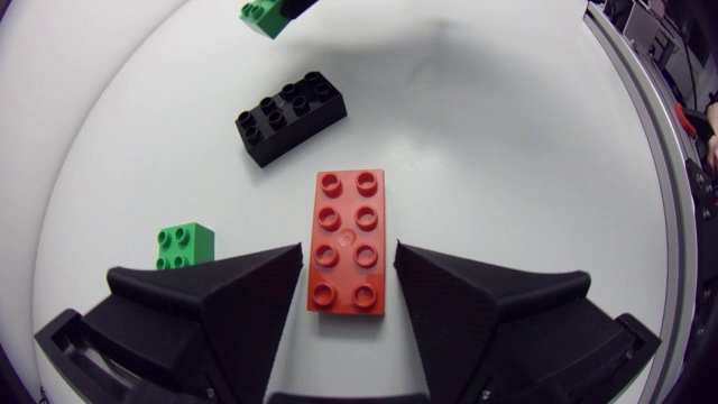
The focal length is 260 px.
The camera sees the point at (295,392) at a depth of 92 millimeters.
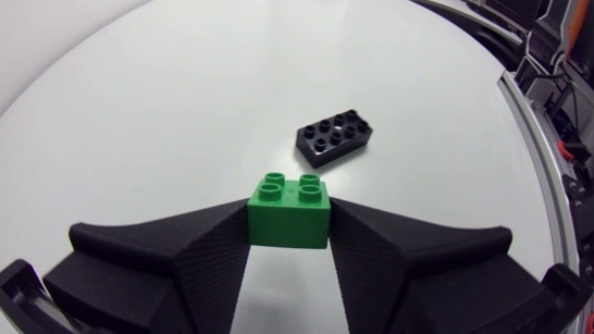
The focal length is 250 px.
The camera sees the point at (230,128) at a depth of 224 millimeters.
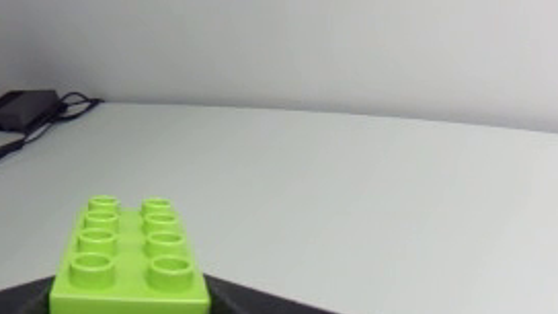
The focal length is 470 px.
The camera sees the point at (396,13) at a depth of 578 millimeters.
